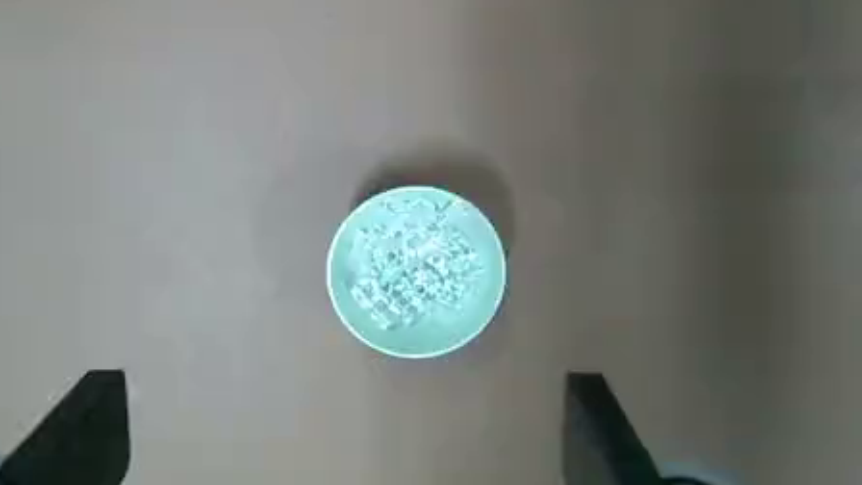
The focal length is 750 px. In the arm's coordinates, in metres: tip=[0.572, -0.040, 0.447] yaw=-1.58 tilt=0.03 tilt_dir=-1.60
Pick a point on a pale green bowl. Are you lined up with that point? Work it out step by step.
Pale green bowl: at (445, 331)
Going straight down, the gripper lands at: (370, 133)
Gap right in the picture ~ 0.058 m
Gap up in the picture ~ -0.154 m
Picture right, in the arm's axes = (cos(yaw), sin(yaw)) = (cos(-1.58), sin(-1.58)) = (-0.009, -1.000)
Picture up, in the arm's axes = (-sin(yaw), cos(yaw)) = (1.000, -0.009)
Move = gap right * picture right + gap up * picture up = 0.058 * (-0.009, -1.000) + (-0.154) * (1.000, -0.009) = (-0.155, -0.057) m
New position = tip + move = (0.572, -0.040) + (-0.155, -0.057) = (0.417, -0.097) m
Length of the move = sqrt((-0.155)**2 + (-0.057)**2) = 0.165 m
Lined up (within 0.02 m)? 0.165 >= 0.02, so no
